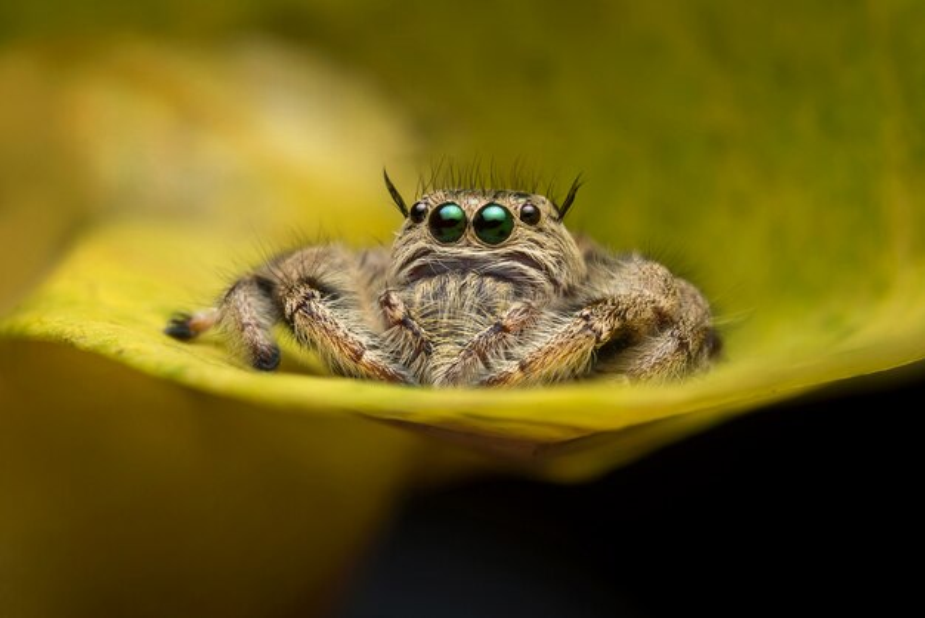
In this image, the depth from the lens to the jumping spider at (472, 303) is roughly 4.2 cm.
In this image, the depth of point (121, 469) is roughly 4.4 cm.
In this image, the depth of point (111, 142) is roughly 5.6 cm.
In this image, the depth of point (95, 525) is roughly 4.4 cm.
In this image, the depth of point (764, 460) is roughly 5.3 cm.
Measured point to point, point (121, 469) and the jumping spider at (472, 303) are 1.0 cm apart.
